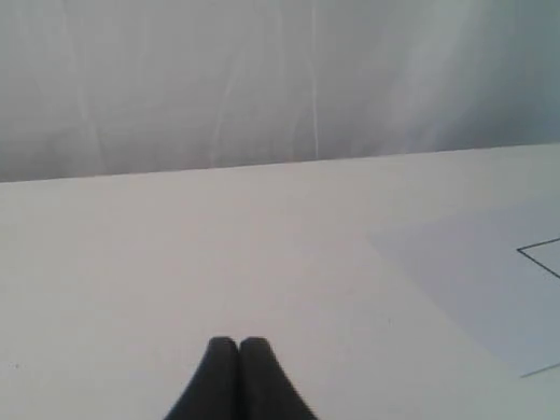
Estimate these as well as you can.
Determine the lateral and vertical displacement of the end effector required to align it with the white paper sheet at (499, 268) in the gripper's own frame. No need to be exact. right: 9 in and down: 5 in
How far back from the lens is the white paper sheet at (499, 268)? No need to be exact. approximately 18 in
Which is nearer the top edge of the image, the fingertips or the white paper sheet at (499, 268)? the white paper sheet at (499, 268)
